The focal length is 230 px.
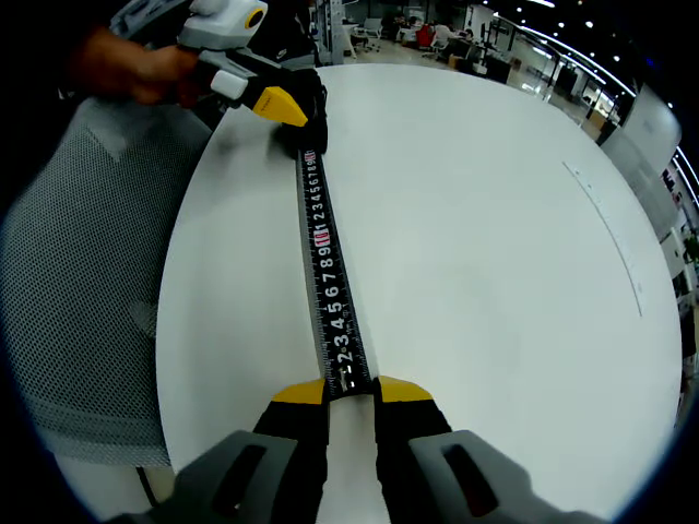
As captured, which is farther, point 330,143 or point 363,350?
point 330,143

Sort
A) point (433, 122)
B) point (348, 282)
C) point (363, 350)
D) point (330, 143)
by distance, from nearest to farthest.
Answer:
point (363, 350)
point (348, 282)
point (330, 143)
point (433, 122)

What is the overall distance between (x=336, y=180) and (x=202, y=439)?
240 millimetres

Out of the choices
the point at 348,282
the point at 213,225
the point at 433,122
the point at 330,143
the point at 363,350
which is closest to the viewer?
the point at 363,350

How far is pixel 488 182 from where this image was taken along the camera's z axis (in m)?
0.20

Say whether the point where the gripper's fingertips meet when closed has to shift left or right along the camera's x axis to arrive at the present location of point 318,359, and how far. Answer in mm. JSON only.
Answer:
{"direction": "left", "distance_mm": 25}

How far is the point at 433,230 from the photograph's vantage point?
0.566 ft

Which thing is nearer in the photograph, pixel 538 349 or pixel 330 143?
pixel 538 349

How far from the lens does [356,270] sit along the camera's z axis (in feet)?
0.52

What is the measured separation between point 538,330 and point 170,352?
0.29 meters

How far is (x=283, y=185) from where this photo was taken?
198 millimetres

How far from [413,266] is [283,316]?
95 millimetres

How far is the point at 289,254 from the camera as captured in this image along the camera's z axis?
16.5 centimetres

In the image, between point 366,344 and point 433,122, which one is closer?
point 366,344

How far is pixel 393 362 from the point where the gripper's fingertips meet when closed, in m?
0.02

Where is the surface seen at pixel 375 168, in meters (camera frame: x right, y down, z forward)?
(0.021, -0.097, 0.205)

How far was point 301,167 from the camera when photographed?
0.638ft

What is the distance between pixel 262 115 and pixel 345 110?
6.18 inches

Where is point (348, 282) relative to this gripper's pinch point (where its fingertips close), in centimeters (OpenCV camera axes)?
(-0.6, -5.4, 1.6)

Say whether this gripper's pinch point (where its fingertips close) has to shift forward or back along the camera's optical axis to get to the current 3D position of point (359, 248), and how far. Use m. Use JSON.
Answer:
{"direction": "forward", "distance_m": 0.041}

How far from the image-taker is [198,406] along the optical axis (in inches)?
4.47

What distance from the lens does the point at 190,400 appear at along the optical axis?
4.52 inches

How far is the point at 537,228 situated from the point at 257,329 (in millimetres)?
266

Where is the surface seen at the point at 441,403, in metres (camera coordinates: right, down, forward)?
(0.055, 0.082, 0.118)

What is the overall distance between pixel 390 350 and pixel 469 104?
439 mm

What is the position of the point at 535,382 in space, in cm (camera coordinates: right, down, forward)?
(13.6, 8.4, 11.6)

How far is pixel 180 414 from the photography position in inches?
4.27
